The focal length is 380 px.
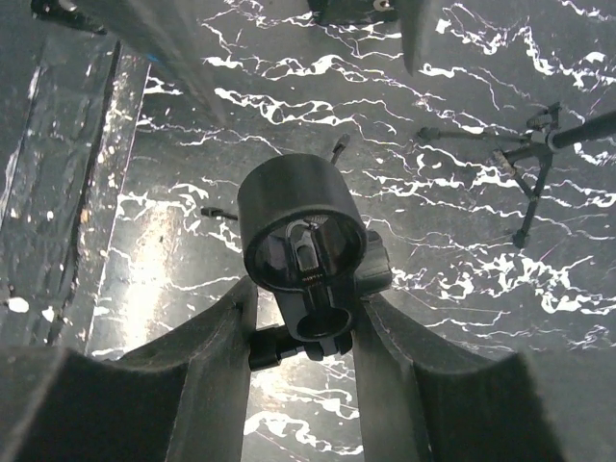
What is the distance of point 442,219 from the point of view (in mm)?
429

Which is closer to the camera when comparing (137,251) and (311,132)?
(137,251)

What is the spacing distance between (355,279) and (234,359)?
1.90 inches

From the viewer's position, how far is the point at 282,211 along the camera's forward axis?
0.101 meters

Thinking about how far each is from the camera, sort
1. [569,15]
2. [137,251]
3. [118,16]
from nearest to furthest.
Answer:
[118,16] < [137,251] < [569,15]

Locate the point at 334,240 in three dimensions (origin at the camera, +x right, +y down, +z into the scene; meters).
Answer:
(0.008, 0.002, 0.123)

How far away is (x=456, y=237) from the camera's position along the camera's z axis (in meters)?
0.431

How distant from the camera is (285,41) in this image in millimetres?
408

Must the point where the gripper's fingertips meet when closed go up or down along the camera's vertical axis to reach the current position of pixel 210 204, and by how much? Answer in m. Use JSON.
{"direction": "up", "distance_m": 0.051}

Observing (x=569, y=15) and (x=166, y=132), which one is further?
(x=569, y=15)

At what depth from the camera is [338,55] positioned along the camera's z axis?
41.6 centimetres

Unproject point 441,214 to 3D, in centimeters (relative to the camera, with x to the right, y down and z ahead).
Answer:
(15.1, -2.4, 42.9)

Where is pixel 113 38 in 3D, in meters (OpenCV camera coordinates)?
(-0.201, -0.202, 0.385)

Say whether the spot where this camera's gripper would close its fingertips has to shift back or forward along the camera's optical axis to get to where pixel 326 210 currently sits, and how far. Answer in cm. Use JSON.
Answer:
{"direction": "back", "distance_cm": 4.6}

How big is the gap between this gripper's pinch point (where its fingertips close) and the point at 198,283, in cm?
26.3

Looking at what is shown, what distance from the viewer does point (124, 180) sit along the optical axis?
0.379 m

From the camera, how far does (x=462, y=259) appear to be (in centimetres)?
43.2

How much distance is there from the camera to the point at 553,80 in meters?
0.458

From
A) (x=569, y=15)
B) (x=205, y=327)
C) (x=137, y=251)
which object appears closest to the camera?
(x=205, y=327)

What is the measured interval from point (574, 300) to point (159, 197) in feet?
1.619

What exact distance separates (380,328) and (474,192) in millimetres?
394

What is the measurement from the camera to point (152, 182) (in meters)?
0.382

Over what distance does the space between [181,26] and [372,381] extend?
0.140 meters

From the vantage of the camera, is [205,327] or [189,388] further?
[205,327]

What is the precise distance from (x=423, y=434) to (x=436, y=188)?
39.9 cm

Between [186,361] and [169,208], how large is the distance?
1.122 feet

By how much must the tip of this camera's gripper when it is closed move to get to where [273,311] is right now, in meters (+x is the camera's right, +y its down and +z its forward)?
(-0.035, 0.061, 0.248)
